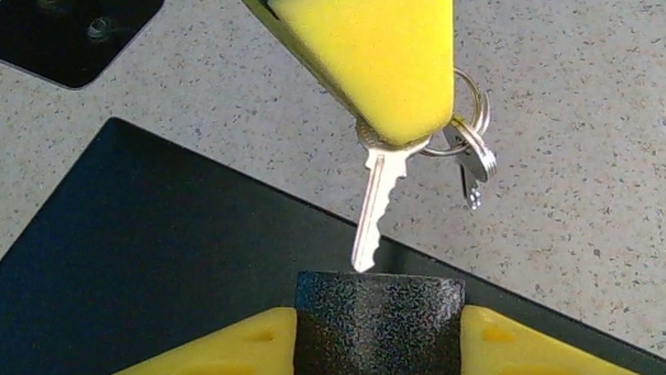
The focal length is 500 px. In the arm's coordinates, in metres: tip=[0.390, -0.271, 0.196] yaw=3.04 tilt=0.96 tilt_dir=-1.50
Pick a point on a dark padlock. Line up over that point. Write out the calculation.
Dark padlock: pixel (380, 319)
Going straight down, the gripper lands at: (376, 341)
Gap right in the image ≈ 0.003 m
Gap up in the image ≈ 0.002 m
Image right, in the arm's axes = (cos(yaw), sin(yaw)) = (cos(3.04), sin(3.04)) = (-0.995, 0.101)
Image up, in the arm's axes = (-sin(yaw), cos(yaw)) = (-0.101, -0.995)
Move = gap right · image right + gap up · image up = 0.003 · (-0.995, 0.101) + 0.002 · (-0.101, -0.995) = (-0.003, -0.002) m
Goal = tip + move = (0.390, -0.271) + (-0.003, -0.002) = (0.387, -0.273) m
Length of the move = √((-0.003)² + (-0.002)²) = 0.004 m
Lined up before moving (within 0.02 m)? 0.004 < 0.02, so yes
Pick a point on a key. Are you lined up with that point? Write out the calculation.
Key: pixel (373, 200)
Going straight down, the gripper lands at: (376, 341)
Gap right in the image ≈ 0.001 m
Gap up in the image ≈ 0.025 m
Image right, in the arm's axes = (cos(yaw), sin(yaw)) = (cos(3.04), sin(3.04)) = (-0.995, 0.101)
Image up, in the arm's axes = (-sin(yaw), cos(yaw)) = (-0.101, -0.995)
Move = gap right · image right + gap up · image up = 0.001 · (-0.995, 0.101) + 0.025 · (-0.101, -0.995) = (-0.004, -0.025) m
Goal = tip + move = (0.390, -0.271) + (-0.004, -0.025) = (0.386, -0.296) m
Length of the move = √((-0.004)² + (-0.025)²) = 0.025 m
Lined up (within 0.02 m)? 0.025 ≥ 0.02, so no
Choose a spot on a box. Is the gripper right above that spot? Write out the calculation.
Box: pixel (140, 262)
Going straight down, the gripper lands at: (376, 341)
Gap right in the image ≈ -0.062 m
Gap up in the image ≈ 0.020 m
Image right, in the arm's axes = (cos(yaw), sin(yaw)) = (cos(3.04), sin(3.04)) = (-0.995, 0.101)
Image up, in the arm's axes = (-sin(yaw), cos(yaw)) = (-0.101, -0.995)
Move = gap right · image right + gap up · image up = -0.062 · (-0.995, 0.101) + 0.020 · (-0.101, -0.995) = (0.060, -0.026) m
Goal = tip + move = (0.390, -0.271) + (0.060, -0.026) = (0.450, -0.297) m
Length of the move = √(0.060² + (-0.026)²) = 0.065 m
Lined up (within 0.02 m)? 0.065 ≥ 0.02, so no
